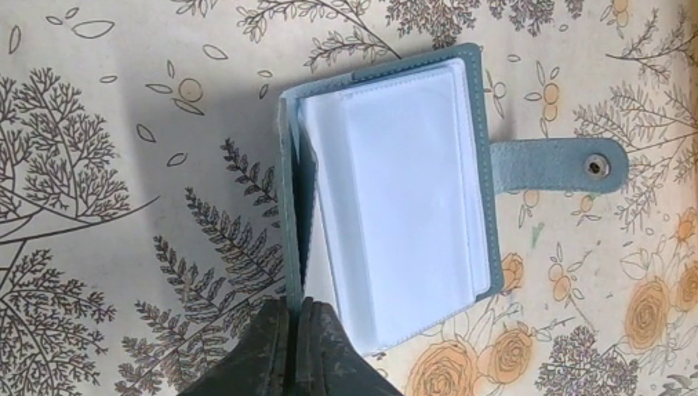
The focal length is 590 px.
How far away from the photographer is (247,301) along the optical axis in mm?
198

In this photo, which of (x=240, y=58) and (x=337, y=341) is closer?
(x=337, y=341)

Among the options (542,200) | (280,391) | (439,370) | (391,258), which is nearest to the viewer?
(280,391)

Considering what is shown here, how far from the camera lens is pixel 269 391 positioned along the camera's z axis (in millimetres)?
85

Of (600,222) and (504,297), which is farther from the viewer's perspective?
(600,222)

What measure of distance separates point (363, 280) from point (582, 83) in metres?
0.148

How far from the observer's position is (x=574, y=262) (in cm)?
29.2

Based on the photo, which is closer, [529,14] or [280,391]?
[280,391]

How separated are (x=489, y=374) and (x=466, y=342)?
2.3 centimetres

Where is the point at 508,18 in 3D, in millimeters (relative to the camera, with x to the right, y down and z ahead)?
(64, -72, 251)

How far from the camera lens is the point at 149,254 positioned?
0.585 feet

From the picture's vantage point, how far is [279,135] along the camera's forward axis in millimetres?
178

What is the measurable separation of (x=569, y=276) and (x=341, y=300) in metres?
0.138

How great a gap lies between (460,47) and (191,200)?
0.383 feet

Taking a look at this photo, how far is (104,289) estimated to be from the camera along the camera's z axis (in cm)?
17.1

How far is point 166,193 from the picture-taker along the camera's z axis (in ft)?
0.589

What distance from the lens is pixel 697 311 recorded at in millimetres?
360

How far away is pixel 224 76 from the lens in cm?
18.7

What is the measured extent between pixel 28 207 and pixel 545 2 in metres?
0.217

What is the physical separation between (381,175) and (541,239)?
0.353 feet

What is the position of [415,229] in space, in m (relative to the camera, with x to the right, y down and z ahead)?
(0.024, 0.012, 0.218)

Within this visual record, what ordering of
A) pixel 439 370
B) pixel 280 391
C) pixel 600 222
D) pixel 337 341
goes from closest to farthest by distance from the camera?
pixel 280 391, pixel 337 341, pixel 439 370, pixel 600 222

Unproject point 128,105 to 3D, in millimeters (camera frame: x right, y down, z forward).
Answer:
(-65, -27, 172)
